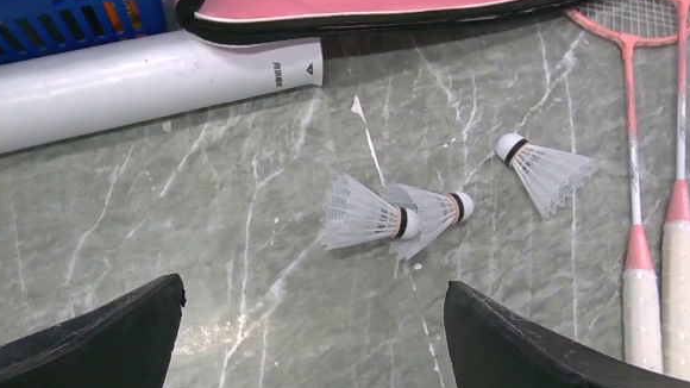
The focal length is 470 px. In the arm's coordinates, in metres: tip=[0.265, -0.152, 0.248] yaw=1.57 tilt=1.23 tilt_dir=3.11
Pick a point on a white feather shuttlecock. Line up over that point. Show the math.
White feather shuttlecock: pixel (550, 174)
Spot straight below the gripper: (295, 356)
Offset right in the image ≈ 0.203 m
Offset up in the image ≈ 0.145 m
Image right, in the arm's axes = (cos(yaw), sin(yaw)) = (cos(1.57), sin(1.57)) = (0.001, 1.000)
Image up, in the arm's axes = (-sin(yaw), cos(yaw)) = (-1.000, 0.001)
Move = offset right × image right + offset up × image up = 0.203 × (0.001, 1.000) + 0.145 × (-1.000, 0.001) = (-0.145, 0.203) m
Goal = tip + move = (0.265, -0.152) + (-0.145, 0.203) = (0.120, 0.051) m
Length of the move = √((-0.145)² + 0.203²) = 0.249 m
Lined up before the move (within 0.02 m)? 0.249 ≥ 0.02, so no
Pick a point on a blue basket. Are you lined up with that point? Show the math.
Blue basket: pixel (26, 1)
Spot straight below the gripper: (295, 356)
Offset right in the image ≈ -0.203 m
Offset up in the image ≈ 0.229 m
Image right, in the arm's axes = (cos(yaw), sin(yaw)) = (cos(1.57), sin(1.57)) = (0.001, 1.000)
Image up, in the arm's axes = (-sin(yaw), cos(yaw)) = (-1.000, 0.001)
Move = offset right × image right + offset up × image up = -0.203 × (0.001, 1.000) + 0.229 × (-1.000, 0.001) = (-0.229, -0.203) m
Goal = tip + move = (0.265, -0.152) + (-0.229, -0.203) = (0.036, -0.355) m
Length of the move = √((-0.229)² + (-0.203)²) = 0.306 m
Lined up (within 0.02 m)? 0.306 ≥ 0.02, so no
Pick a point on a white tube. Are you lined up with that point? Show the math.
White tube: pixel (87, 91)
Spot straight below the gripper: (295, 356)
Offset right in the image ≈ -0.173 m
Offset up in the image ≈ 0.191 m
Image right, in the arm's axes = (cos(yaw), sin(yaw)) = (cos(1.57), sin(1.57)) = (0.001, 1.000)
Image up, in the arm's axes = (-sin(yaw), cos(yaw)) = (-1.000, 0.001)
Move = offset right × image right + offset up × image up = -0.173 × (0.001, 1.000) + 0.191 × (-1.000, 0.001) = (-0.191, -0.173) m
Goal = tip + move = (0.265, -0.152) + (-0.191, -0.173) = (0.074, -0.325) m
Length of the move = √((-0.191)² + (-0.173)²) = 0.258 m
Lined up (within 0.02 m)? 0.258 ≥ 0.02, so no
